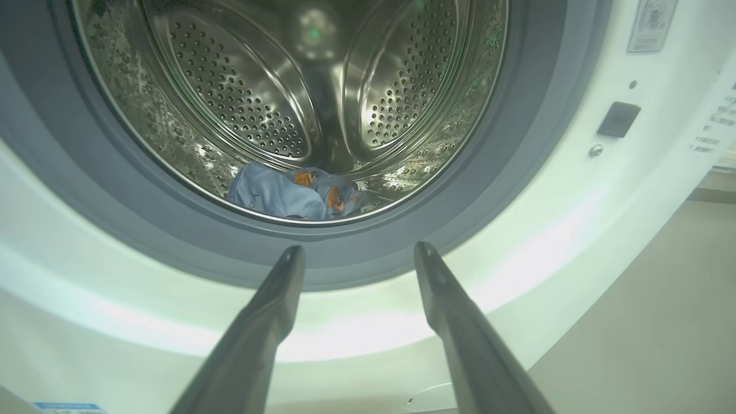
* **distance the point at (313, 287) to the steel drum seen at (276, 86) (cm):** 36.1
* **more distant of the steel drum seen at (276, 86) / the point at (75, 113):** steel drum seen at (276, 86)
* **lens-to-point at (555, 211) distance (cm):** 21.6
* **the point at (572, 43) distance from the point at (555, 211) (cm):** 11.9
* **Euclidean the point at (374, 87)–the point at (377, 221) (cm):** 31.3
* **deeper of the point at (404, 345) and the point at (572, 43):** point at (404, 345)
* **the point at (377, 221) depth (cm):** 25.8
